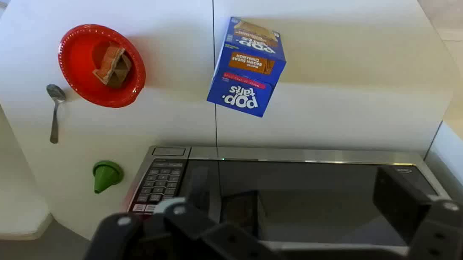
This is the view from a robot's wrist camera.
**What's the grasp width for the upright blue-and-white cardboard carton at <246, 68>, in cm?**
Roughly 8.8 cm.

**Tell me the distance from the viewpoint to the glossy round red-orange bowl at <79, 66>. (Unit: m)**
Roughly 0.563 m.

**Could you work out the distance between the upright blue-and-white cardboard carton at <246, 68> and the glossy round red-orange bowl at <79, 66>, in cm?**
Roughly 32.7 cm.

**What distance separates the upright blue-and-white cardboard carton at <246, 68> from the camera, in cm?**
Roughly 43.2 cm.

